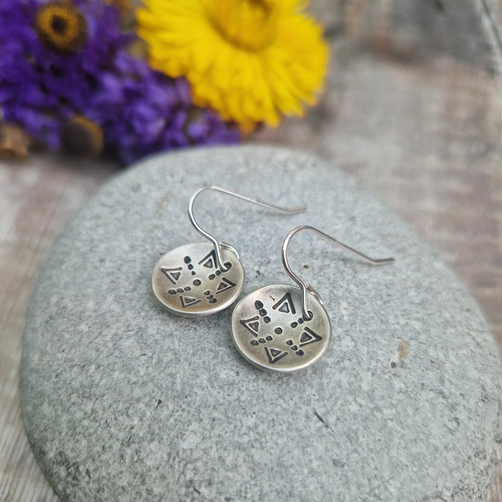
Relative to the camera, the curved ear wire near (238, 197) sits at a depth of 111 millimeters.
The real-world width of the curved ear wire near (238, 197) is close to 12 millimeters.
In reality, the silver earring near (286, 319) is 12 millimeters wide.
